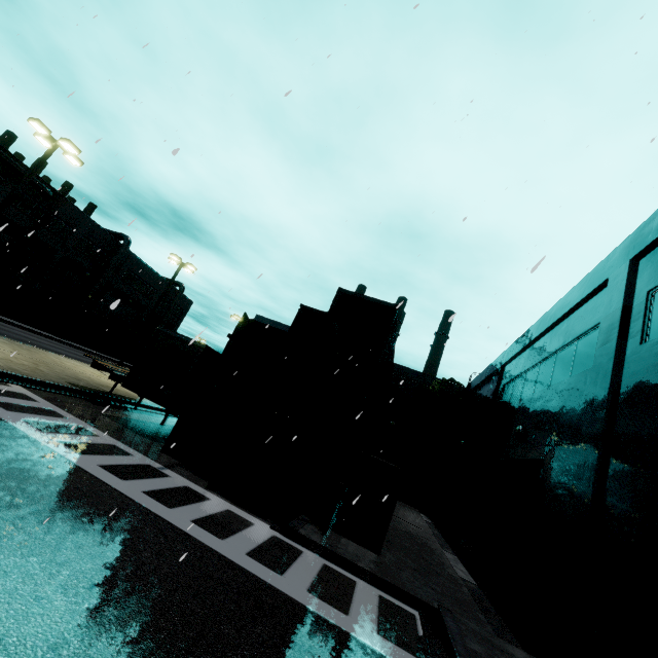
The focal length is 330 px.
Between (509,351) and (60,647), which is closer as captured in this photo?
(60,647)

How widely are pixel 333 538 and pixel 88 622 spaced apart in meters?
6.97

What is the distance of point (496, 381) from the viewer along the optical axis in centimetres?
1905

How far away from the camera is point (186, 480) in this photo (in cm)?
955

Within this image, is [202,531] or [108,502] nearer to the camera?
[108,502]

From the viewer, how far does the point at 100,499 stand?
629 cm

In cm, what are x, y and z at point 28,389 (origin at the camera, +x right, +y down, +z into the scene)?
(-1095, 219, 1198)

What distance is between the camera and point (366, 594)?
7.25 m

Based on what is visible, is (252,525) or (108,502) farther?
(252,525)

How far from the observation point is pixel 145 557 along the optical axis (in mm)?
5098

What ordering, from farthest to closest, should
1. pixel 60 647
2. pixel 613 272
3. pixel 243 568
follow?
pixel 613 272 → pixel 243 568 → pixel 60 647

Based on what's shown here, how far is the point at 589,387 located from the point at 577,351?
2.72 meters

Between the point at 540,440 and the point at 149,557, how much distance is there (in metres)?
11.7

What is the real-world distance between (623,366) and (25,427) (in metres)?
14.9

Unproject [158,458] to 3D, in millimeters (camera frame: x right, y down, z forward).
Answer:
(-5495, 4167, 10625)

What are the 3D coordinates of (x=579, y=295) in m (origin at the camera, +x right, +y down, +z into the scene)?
(8.79, -1.17, 11.55)

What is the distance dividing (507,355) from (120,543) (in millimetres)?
18991

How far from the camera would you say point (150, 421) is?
16.1 meters

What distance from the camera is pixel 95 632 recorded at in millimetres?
3453

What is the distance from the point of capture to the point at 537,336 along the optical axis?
1465 cm

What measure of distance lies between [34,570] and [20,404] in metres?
8.18

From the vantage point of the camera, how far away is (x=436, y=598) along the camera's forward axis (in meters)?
8.11

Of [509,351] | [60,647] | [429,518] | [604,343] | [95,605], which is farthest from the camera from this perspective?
[429,518]
